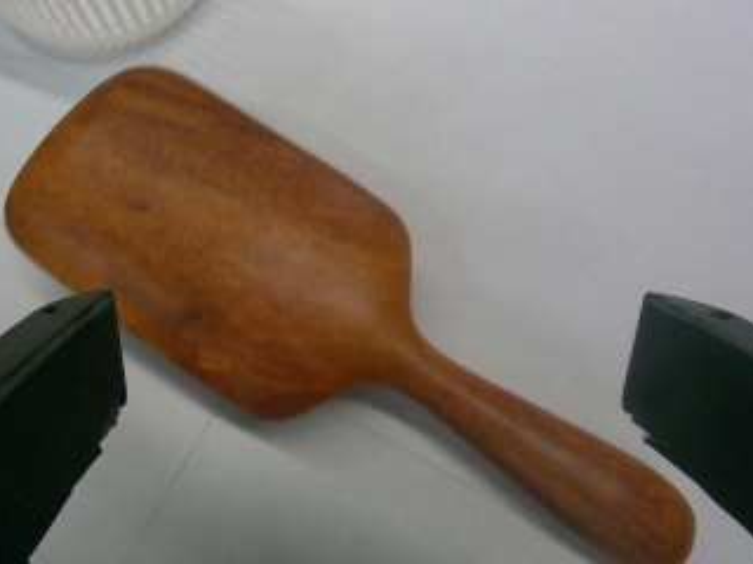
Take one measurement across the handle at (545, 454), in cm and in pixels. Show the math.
Actual size ≈ 2.2 cm
Opposite edges: (525, 485), (566, 424)
Size in the image = √((566 − 525)² + (485 − 424)²) = 73 px
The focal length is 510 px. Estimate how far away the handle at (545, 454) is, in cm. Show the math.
Distance = focal length × actual size ÷ size in the image = 510 × 2.2 ÷ 73 = 15.4 cm
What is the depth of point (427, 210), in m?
0.20
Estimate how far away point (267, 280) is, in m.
0.15
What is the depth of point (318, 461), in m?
0.18
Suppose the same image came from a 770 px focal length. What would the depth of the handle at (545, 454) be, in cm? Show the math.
Distance = focal length × actual size ÷ size in the image = 770 × 2.2 ÷ 73 = 23.2 cm
